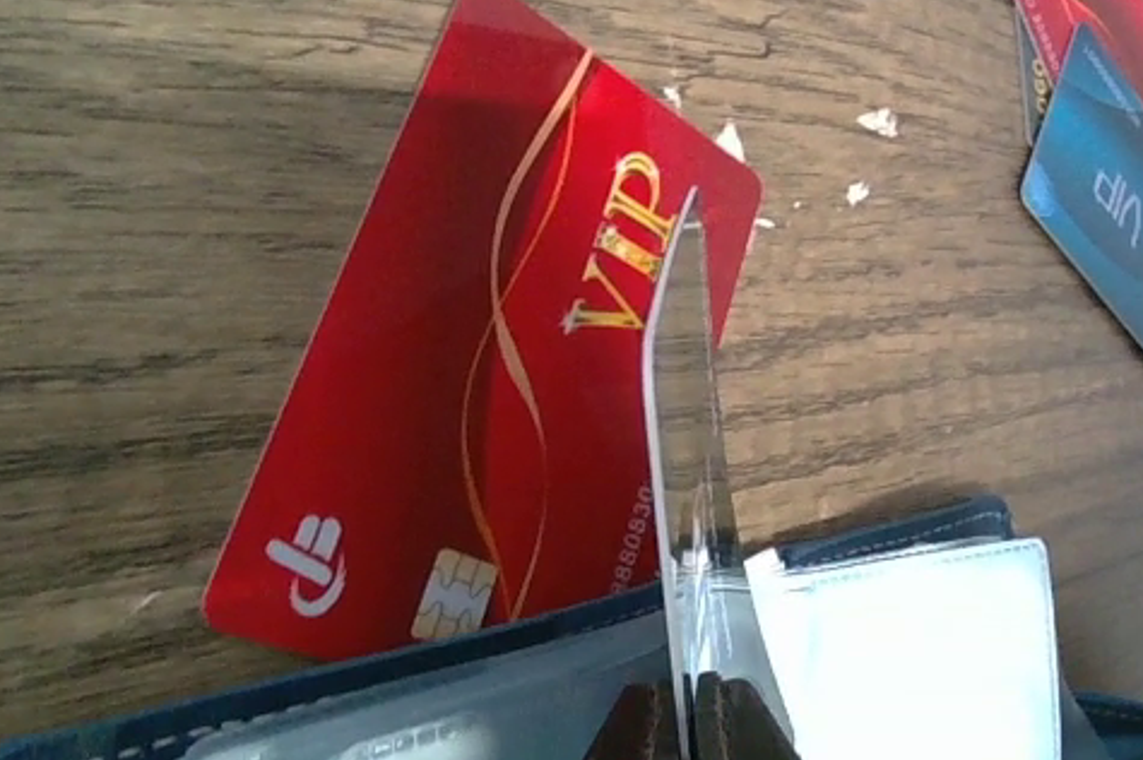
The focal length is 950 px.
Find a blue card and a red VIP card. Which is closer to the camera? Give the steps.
Blue card: at (1110, 188), depth ≈ 21.8 cm
Red VIP card: at (451, 482), depth ≈ 11.3 cm
Depths: 11.3 < 21.8
Closer to the camera: red VIP card
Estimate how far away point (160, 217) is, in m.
0.096
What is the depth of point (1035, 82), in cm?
20.4
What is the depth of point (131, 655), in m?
0.092
